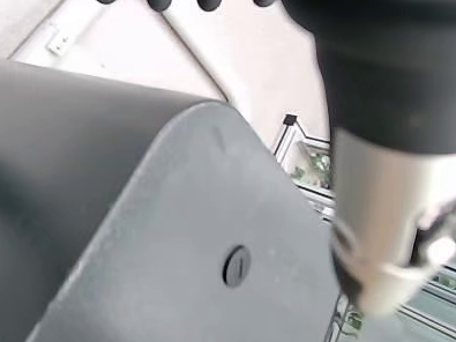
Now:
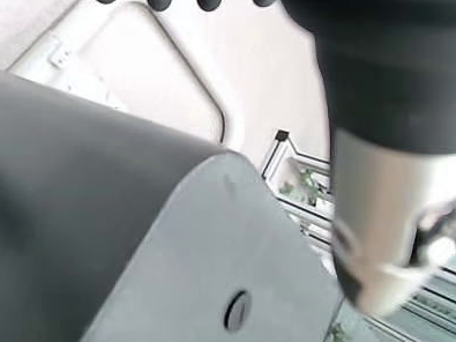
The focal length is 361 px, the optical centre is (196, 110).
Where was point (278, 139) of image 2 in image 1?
[287, 123]
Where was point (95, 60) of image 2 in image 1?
[94, 49]
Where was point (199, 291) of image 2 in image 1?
[193, 241]
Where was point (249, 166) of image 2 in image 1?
[241, 117]
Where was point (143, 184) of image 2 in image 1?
[129, 133]
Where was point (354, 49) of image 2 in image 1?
on the gripper
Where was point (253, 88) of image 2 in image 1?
[257, 73]
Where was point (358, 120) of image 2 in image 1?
on the gripper
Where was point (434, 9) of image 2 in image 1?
on the gripper
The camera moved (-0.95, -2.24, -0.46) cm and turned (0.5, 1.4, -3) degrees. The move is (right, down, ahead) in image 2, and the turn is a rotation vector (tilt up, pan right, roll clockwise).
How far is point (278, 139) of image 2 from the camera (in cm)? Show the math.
Match in image 1: (287, 123)
Lens distortion: small
Without the rotation = (287, 123) rotated by (-0.5, -1.4, 3) degrees = (277, 131)
Disparity in y = 131 - 139 = -8 px, too small to triangulate
Depth ≈ 109.4 cm
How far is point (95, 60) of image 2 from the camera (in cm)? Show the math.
Match in image 1: (94, 49)
Lens distortion: small
Without the rotation = (94, 49) rotated by (-0.5, -1.4, 3) degrees = (88, 46)
Disparity in y = 46 - 60 = -14 px
Pixels from centre = 46 - 110 = -64 px
Depth = (focal length * move down - pixels from centre * move ahead) / disparity = (361 * (-2.24) - (-64) * (-0.46)) / (-14) = (-808.64 - 29.44) / (-14) = -838.08 / (-14) = 59.9 cm
